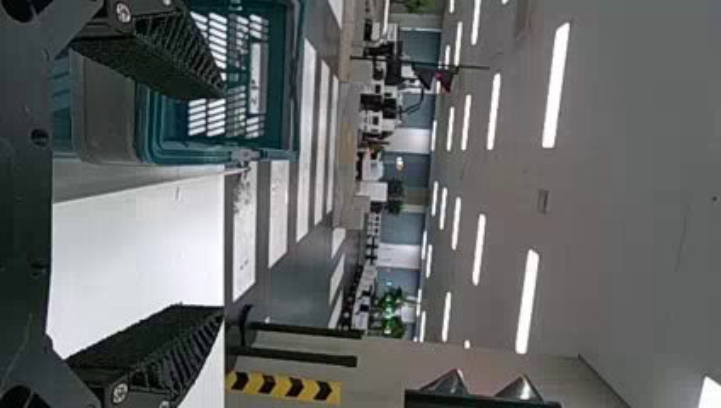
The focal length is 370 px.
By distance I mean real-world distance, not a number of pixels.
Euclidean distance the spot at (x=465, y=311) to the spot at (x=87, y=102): 758 centimetres
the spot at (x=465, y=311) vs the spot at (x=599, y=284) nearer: The spot at (x=599, y=284)
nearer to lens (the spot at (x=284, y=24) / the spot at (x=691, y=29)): The spot at (x=284, y=24)
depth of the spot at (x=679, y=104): 218 centimetres
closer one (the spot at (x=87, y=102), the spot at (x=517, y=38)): The spot at (x=87, y=102)
